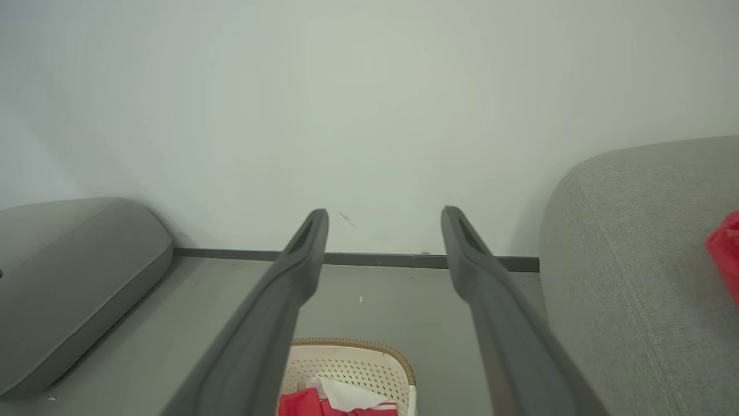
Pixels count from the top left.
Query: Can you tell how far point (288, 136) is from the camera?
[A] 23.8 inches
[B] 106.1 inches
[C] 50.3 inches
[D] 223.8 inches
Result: A
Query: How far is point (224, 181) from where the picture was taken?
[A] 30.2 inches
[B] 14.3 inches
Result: A
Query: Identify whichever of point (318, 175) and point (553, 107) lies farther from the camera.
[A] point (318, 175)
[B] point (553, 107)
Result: A
